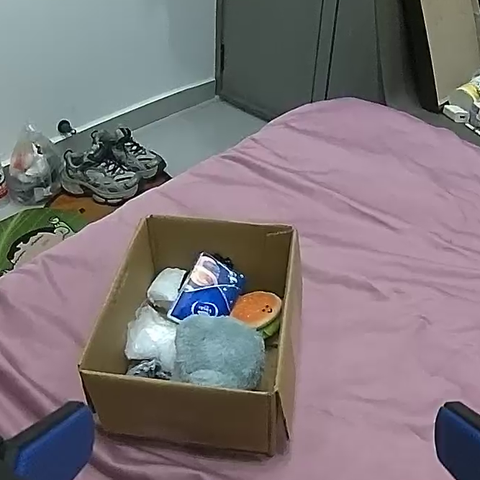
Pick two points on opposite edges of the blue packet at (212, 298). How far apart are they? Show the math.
True span: about 5.2 cm
Edges: (183, 282), (231, 308)
Span in the image = sqrt((231 - 183)^2 + (308 - 282)^2) = 55 px
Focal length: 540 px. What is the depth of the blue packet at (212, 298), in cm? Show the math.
Distance from the camera = focal length * true span / span in the image = 540 * 5.2 / 55 = 51.1 cm
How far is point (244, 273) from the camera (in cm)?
54.7
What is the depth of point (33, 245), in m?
1.282
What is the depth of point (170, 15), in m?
1.605
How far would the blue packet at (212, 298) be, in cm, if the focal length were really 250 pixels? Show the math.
Distance from the camera = focal length * true span / span in the image = 250 * 5.2 / 55 = 23.6 cm
